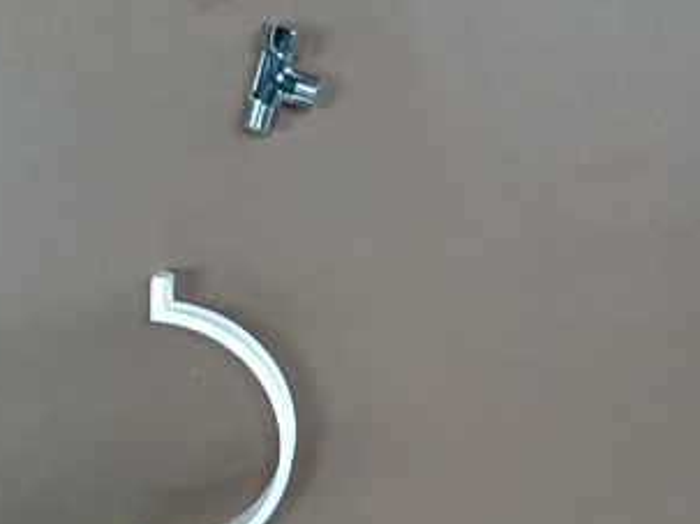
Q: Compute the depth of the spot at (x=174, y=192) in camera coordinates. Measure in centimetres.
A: around 50.7 cm
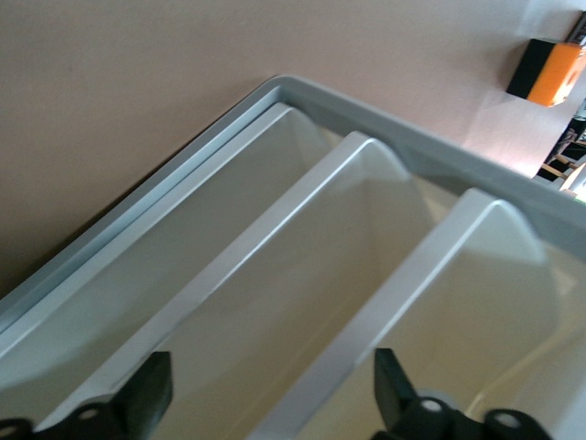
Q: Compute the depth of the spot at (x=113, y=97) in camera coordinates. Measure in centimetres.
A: around 17.3 cm
